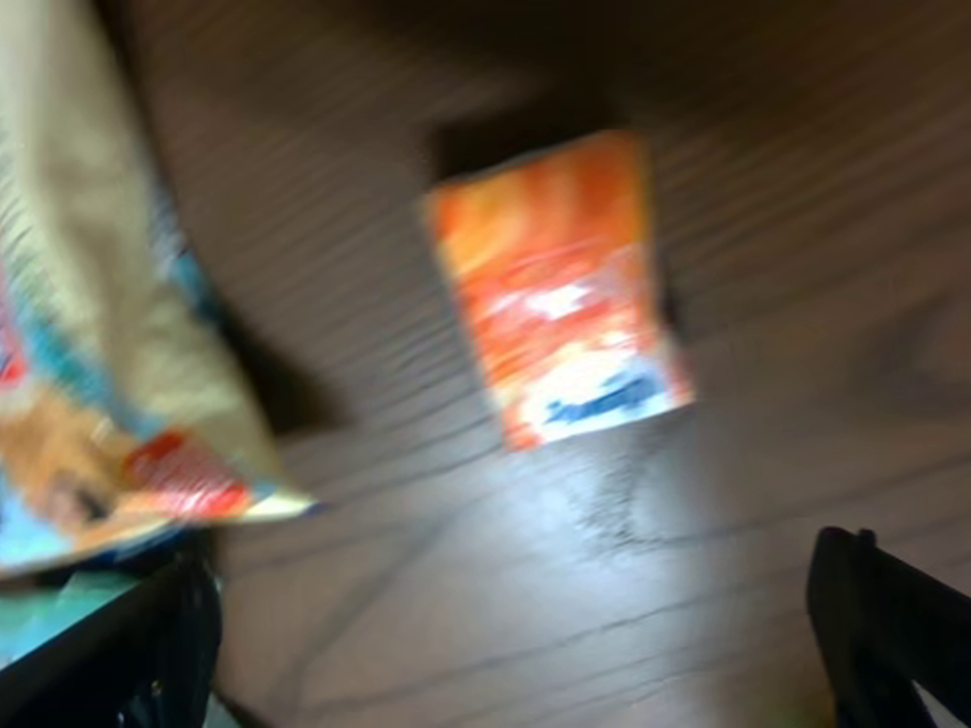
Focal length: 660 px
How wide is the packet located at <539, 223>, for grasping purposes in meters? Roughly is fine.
Something like 0.05m.

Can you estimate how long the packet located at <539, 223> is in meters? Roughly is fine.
It comes to about 0.07m.

